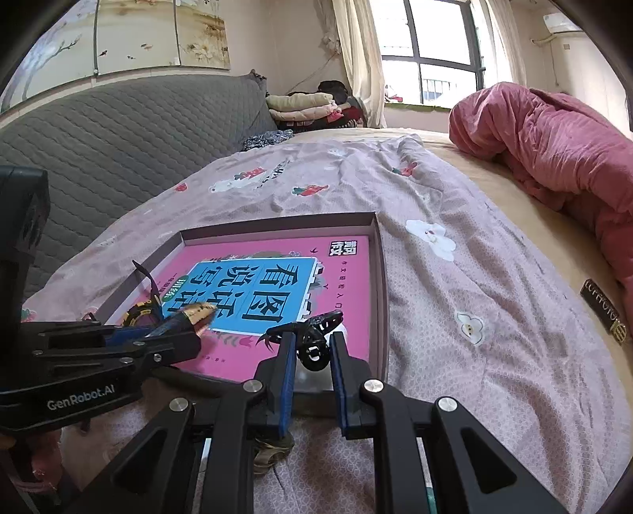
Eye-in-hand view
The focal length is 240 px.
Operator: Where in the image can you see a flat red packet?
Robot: no flat red packet in view
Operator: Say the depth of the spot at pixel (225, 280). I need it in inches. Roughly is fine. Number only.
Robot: 10
